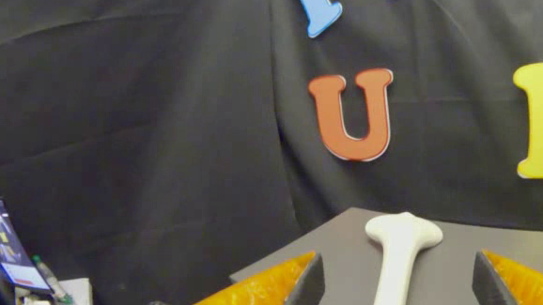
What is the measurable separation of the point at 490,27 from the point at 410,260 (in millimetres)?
618

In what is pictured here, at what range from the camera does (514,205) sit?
0.552 m

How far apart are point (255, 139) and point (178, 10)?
1.751ft

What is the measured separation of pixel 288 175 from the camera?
1082mm

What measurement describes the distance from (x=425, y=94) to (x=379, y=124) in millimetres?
165

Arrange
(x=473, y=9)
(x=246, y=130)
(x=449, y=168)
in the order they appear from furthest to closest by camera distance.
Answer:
(x=246, y=130) → (x=449, y=168) → (x=473, y=9)

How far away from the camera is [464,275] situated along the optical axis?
29.8cm

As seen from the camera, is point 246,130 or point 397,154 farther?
point 246,130

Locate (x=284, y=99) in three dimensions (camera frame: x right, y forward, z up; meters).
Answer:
(0.037, 0.993, 0.199)

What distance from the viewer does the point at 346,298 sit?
1.016 feet

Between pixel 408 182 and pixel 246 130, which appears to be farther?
pixel 246 130

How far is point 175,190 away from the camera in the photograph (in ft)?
2.754

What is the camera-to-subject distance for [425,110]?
2.228 ft

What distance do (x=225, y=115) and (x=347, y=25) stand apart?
47.3 cm

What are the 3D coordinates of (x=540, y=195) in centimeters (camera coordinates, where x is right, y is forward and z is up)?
(60.7, 49.1, -13.3)

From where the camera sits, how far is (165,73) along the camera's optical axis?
0.796m

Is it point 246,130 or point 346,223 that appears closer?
point 346,223

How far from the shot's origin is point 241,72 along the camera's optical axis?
94.8 cm

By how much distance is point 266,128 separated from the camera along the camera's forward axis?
1021 mm

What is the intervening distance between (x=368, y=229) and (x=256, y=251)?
65.8cm

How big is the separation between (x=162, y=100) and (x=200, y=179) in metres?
0.277

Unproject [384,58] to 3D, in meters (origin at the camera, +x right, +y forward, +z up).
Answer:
(0.286, 0.730, 0.290)

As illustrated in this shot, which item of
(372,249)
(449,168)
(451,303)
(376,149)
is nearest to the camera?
(451,303)
